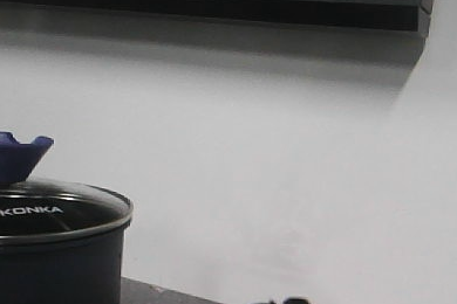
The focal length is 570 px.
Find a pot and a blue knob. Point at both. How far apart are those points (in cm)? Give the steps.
Pot: at (13, 257), depth ≈ 33.0 cm
Blue knob: at (0, 159), depth ≈ 38.1 cm
Offset across the image ≈ 6.7 cm
Depth offset = 38.1 − 33.0 = 5.1 cm
Straight-line distance = √(offset across the image² + depth offset²) = √(6.7² + 5.1²) = 8.4 cm
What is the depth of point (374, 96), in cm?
57.5
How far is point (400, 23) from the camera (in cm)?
49.0
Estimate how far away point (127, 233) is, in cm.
69.8
